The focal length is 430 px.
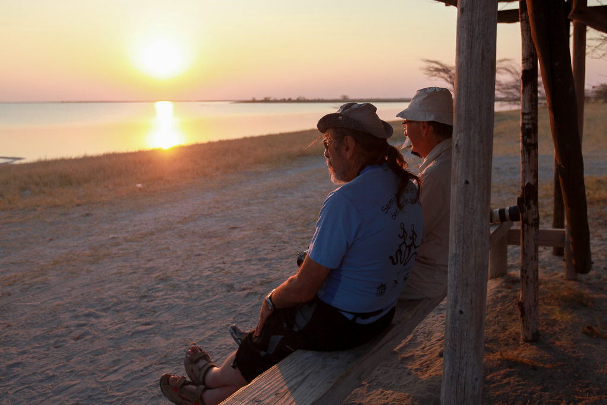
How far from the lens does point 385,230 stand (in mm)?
1944

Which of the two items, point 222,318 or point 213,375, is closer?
point 213,375

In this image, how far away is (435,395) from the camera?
272cm

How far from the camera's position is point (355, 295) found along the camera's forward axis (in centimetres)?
202

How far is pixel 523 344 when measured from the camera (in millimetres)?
3184

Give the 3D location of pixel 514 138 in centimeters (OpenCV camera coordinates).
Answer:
(885, -268, 1788)

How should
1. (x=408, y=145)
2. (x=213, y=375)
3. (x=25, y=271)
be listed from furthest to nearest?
(x=25, y=271) → (x=408, y=145) → (x=213, y=375)

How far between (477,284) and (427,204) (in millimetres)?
705

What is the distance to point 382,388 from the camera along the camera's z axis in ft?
9.67

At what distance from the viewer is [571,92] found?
2.91 meters

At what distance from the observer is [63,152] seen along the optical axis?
3106cm

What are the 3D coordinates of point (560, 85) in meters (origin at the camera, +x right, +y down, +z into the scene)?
(1.73, -0.79, 2.88)

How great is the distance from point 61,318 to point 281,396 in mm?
3230

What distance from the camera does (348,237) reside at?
1857mm

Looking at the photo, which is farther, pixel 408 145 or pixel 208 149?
pixel 208 149

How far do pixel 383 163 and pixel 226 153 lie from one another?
53.3 feet

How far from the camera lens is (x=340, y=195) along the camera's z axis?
1.86 meters

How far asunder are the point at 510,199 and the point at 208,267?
17.4 feet

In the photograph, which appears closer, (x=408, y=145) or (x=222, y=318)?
(x=408, y=145)

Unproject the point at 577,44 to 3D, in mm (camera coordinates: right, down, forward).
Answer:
(2732, -1575, 4262)

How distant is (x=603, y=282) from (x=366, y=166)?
11.1ft

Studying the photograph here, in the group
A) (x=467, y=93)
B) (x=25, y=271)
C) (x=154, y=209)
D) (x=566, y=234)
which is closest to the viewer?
(x=467, y=93)

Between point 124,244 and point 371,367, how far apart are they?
5.30 m
